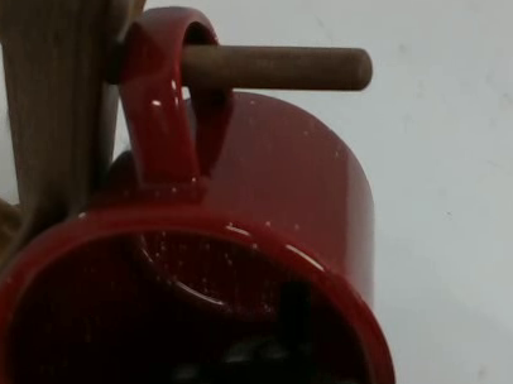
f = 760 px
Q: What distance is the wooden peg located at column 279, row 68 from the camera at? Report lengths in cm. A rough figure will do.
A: ~17 cm
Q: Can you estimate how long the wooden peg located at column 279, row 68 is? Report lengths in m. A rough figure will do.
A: ~0.04 m
